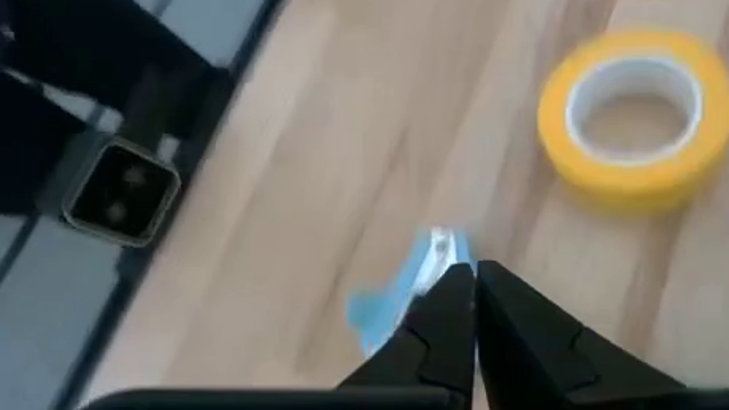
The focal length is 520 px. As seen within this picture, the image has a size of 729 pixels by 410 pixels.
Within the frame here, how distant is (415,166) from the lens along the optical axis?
0.226 meters

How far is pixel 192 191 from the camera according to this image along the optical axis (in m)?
0.289

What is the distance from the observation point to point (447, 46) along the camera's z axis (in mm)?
238

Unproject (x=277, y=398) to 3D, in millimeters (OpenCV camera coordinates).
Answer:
(-6, 13, 36)

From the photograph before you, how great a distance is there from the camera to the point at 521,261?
190mm

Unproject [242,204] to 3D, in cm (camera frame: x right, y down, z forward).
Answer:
(-6.1, -0.1, 26.9)

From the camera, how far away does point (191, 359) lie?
25.2 centimetres

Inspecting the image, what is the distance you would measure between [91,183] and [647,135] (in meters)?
0.239

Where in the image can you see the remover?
[405, 294]

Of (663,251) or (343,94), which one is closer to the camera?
(663,251)

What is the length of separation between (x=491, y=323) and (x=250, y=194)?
203 mm

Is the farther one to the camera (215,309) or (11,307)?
(11,307)

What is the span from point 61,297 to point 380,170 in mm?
1773

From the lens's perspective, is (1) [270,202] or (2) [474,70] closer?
(2) [474,70]

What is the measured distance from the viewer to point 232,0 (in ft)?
5.586

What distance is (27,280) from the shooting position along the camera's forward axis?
5.990 ft

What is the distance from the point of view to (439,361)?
0.208 feet

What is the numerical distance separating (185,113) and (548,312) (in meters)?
0.260
